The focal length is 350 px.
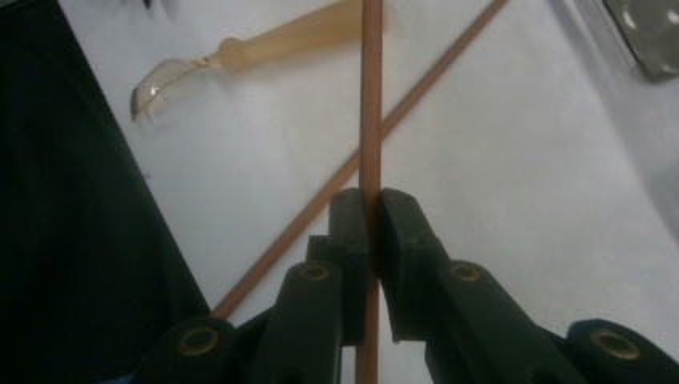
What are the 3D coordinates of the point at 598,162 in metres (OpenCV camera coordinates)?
(0.129, -0.015, 0.172)

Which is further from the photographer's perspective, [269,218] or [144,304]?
[144,304]

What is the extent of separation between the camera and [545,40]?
17.4 centimetres

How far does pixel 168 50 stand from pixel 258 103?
0.172ft

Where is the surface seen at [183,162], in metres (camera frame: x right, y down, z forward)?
(-0.076, -0.014, 0.169)

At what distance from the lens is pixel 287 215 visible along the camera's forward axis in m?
0.17

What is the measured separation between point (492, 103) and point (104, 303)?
0.23 meters

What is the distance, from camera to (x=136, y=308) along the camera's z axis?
193mm

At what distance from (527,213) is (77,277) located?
0.24 metres

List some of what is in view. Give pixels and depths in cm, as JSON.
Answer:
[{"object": "brown chopstick", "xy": [370, 96], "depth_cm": 9.1}]

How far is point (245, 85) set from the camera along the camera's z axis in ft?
0.56

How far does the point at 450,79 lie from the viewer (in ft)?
0.57

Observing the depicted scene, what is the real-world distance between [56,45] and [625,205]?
14.02 inches

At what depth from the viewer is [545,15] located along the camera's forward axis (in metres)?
0.17

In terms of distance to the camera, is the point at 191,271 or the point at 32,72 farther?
the point at 32,72

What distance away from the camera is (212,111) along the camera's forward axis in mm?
170

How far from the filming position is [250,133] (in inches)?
6.70
